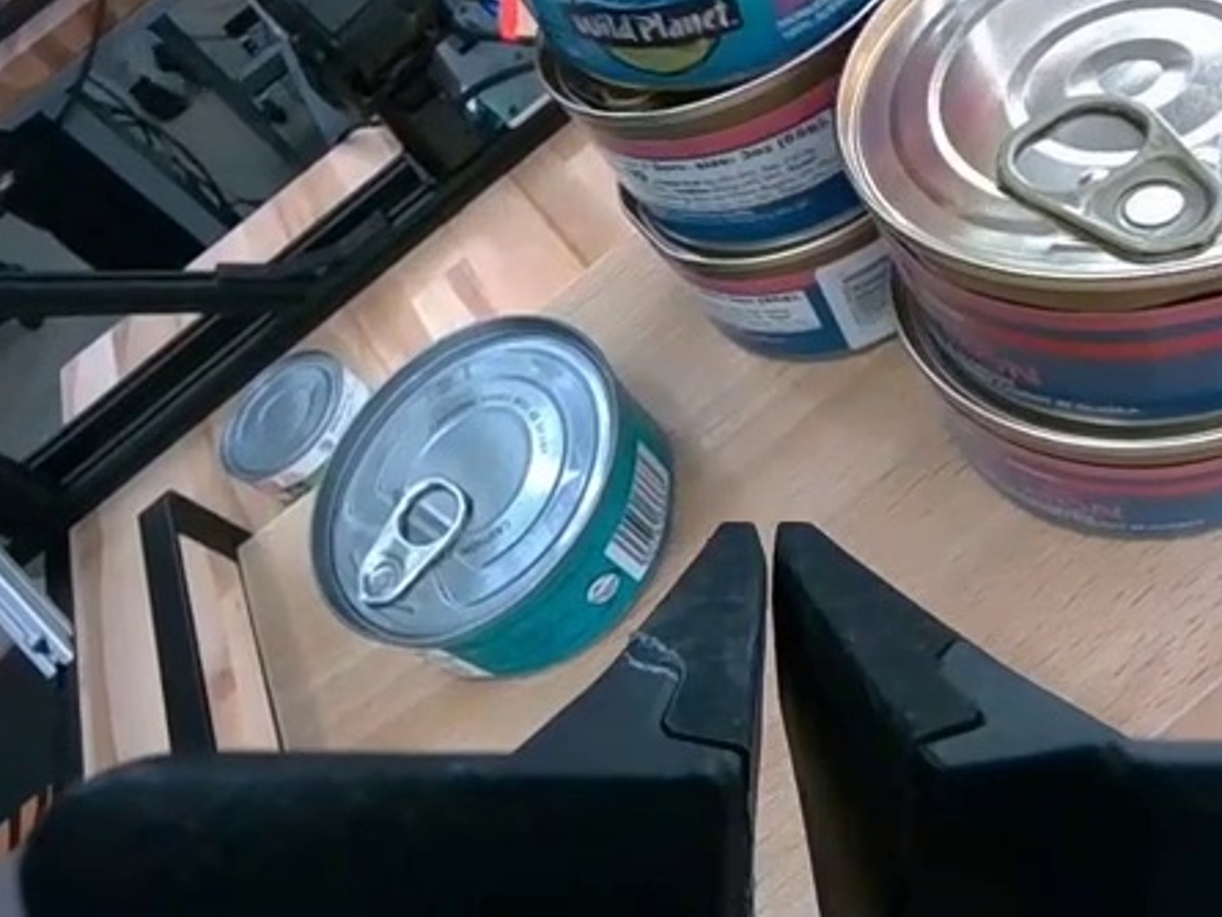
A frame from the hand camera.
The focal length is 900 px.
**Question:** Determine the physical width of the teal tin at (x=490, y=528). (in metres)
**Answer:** 0.079 metres.

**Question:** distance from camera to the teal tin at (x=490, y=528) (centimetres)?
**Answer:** 20.1 centimetres.

